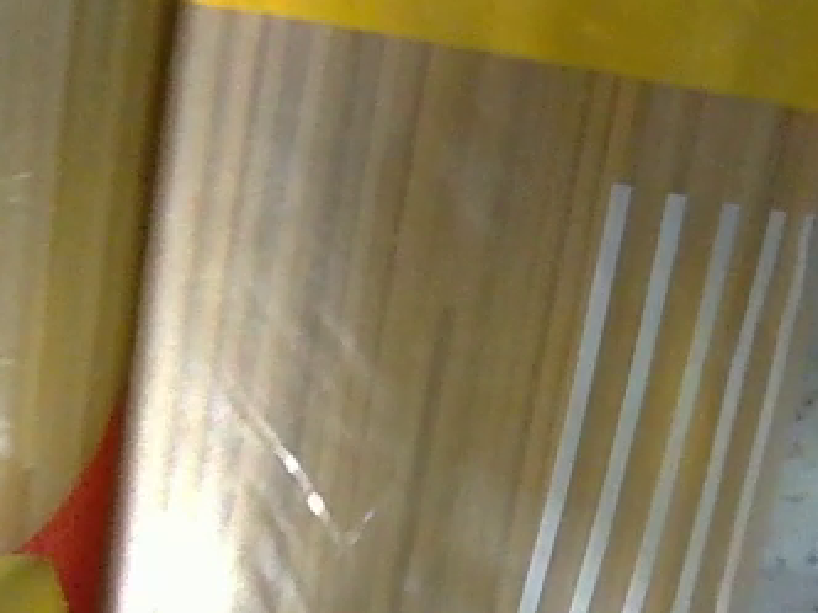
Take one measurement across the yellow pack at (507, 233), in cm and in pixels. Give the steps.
Real span ≈ 7.2 cm
Edges: (161, 189), (804, 271)
Span in pixels = √((804 - 161)² + (271 - 189)²) = 648 px
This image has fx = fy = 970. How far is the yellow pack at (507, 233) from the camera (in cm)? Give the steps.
Distance from the camera = focal length × real span / span in pixels = 970 × 7.2 / 648 = 10.8 cm
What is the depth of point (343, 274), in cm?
10.3
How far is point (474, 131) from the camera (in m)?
0.097
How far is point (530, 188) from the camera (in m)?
0.097
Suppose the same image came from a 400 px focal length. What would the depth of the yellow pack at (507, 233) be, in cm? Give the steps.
Distance from the camera = focal length × real span / span in pixels = 400 × 7.2 / 648 = 4.4 cm
